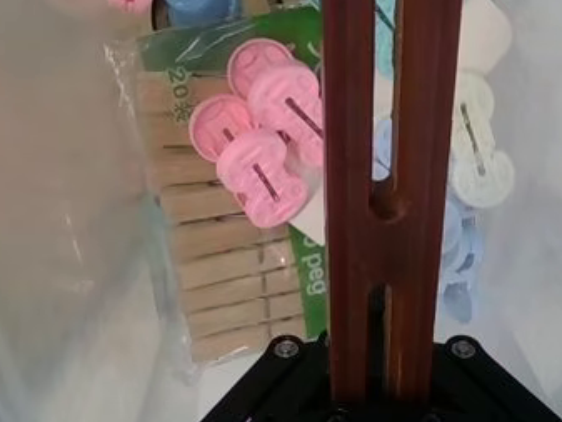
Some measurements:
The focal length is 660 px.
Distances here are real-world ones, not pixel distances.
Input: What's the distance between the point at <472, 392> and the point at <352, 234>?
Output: 5.1 centimetres
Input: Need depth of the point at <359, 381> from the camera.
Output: 12.7 centimetres
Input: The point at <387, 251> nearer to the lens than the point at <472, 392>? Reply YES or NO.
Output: YES
